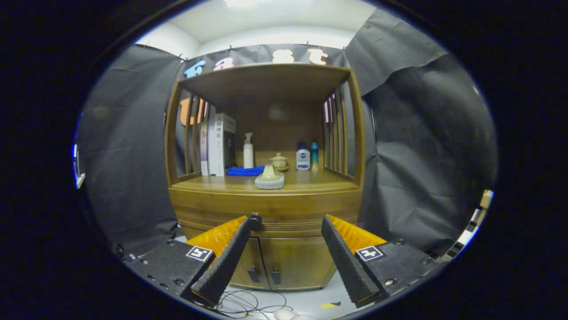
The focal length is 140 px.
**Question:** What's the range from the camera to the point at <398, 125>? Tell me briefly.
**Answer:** 67.1 cm, roughly.

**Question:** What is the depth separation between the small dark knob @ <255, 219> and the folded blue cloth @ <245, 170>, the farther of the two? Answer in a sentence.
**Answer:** The gap is 23.9 cm.

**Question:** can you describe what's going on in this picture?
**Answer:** a two-fingered gripper with orange and black jaws is facing a wooden cabinet with an open shelf. on the shelf there are boxes or books, a few bottles, a small lidded pot, a blue cloth and a pale object near the front. black sheeting hangs around the cabinet and some cables lie on the floor.

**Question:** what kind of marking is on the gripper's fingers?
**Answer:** each side has a black and white square marker that looks like a printed tag.

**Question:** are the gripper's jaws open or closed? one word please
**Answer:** open

